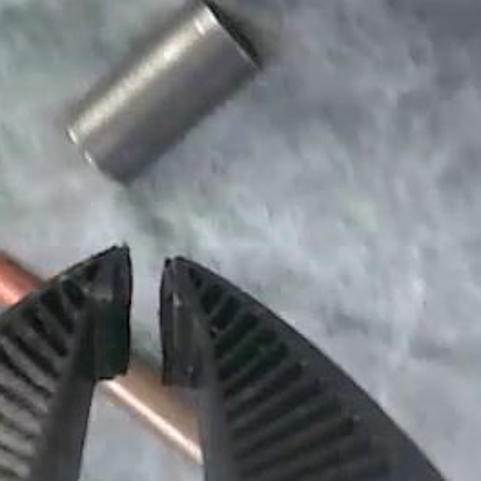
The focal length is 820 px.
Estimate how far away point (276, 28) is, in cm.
15.2
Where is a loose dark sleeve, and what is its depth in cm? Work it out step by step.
Pixel: (161, 88)
Edges: (131, 48), (196, 122)
Size in pixels = sqrt((196 - 131)^2 + (122 - 48)^2) = 98 px
True size: about 1.8 cm
Distance = focal length * true size / size in pixels = 820 * 1.8 / 98 = 15.1 cm
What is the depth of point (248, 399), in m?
0.10
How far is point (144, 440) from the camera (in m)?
0.17
